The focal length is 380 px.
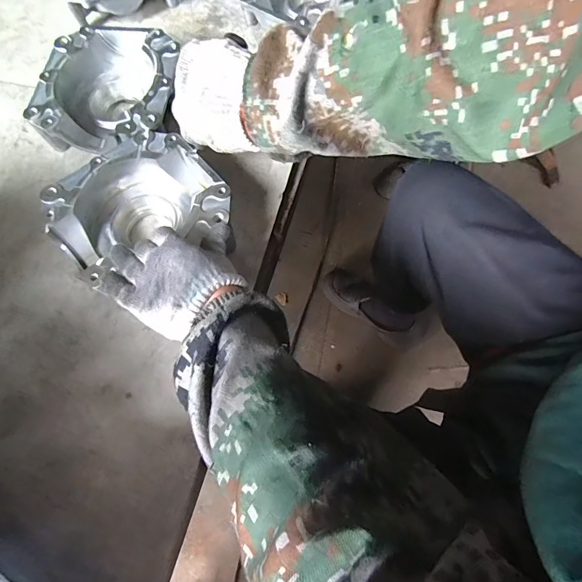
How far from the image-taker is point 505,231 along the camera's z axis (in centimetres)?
38.8

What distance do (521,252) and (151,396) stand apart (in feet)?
1.336

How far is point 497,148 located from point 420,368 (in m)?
0.633

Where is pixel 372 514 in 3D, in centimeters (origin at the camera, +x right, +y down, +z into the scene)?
(4.4, 11.9, 20.0)

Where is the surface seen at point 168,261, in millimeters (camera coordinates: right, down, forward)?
(-110, -27, 337)

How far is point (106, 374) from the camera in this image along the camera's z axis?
15.77 inches

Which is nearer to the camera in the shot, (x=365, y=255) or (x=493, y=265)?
(x=493, y=265)

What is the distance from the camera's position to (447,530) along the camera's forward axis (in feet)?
0.740

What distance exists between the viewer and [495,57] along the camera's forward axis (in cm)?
23.9

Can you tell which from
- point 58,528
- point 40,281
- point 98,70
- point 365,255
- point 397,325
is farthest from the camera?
point 365,255

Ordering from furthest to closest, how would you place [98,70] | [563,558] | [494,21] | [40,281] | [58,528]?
[98,70] → [40,281] → [58,528] → [494,21] → [563,558]

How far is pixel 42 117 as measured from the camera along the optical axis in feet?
1.533

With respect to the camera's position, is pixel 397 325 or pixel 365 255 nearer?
pixel 397 325

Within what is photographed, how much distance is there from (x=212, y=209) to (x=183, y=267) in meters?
0.101

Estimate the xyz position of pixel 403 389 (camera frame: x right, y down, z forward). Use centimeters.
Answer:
(24.3, 21.3, 81.4)

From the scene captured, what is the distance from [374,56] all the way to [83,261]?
36.0 cm

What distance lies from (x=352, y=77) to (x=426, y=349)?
68.2cm

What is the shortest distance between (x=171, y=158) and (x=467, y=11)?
329 mm

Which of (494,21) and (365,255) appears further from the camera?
(365,255)

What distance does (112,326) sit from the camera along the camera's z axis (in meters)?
0.422

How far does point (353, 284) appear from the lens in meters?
0.838

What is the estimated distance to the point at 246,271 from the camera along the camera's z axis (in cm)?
44.3

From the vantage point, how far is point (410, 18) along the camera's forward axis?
239 mm
